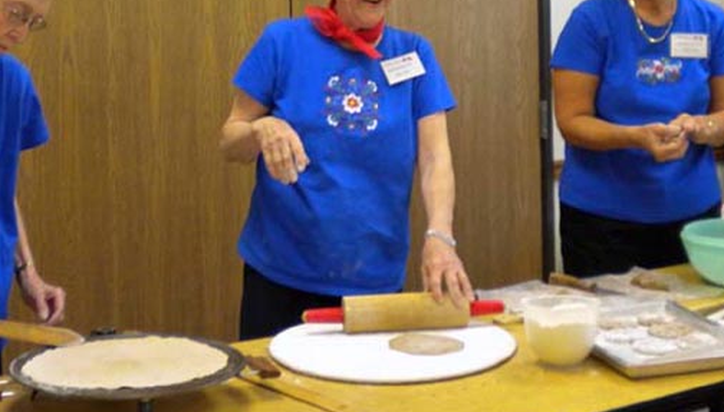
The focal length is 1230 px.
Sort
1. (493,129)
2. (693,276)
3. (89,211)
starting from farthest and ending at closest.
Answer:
(493,129) → (89,211) → (693,276)

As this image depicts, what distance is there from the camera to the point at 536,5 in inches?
153

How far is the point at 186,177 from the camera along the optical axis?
10.8ft

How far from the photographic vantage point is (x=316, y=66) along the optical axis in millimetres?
2238

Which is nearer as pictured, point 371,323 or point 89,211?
point 371,323

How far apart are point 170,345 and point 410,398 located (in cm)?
37

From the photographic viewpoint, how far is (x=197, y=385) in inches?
64.2

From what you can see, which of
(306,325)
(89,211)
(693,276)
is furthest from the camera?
(89,211)

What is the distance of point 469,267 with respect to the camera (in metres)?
3.83

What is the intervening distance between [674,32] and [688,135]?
0.81ft

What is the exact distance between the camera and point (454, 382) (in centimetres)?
182

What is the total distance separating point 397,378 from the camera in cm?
180

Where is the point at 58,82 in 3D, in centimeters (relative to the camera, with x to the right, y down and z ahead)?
(-77, -31, 310)

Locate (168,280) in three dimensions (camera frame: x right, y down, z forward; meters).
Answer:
(-0.52, 0.20, 3.30)

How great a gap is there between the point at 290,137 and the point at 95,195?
4.22 feet

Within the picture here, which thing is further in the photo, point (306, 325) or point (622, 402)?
point (306, 325)

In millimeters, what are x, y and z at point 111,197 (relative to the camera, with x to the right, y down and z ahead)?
(-656, -22, 3195)

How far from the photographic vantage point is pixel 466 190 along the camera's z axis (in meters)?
3.79

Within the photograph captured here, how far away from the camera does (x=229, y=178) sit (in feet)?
11.0

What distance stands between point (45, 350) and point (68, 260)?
4.50ft

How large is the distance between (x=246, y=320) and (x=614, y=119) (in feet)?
3.07

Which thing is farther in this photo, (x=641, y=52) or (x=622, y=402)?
(x=641, y=52)

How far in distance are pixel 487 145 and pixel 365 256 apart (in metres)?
1.63
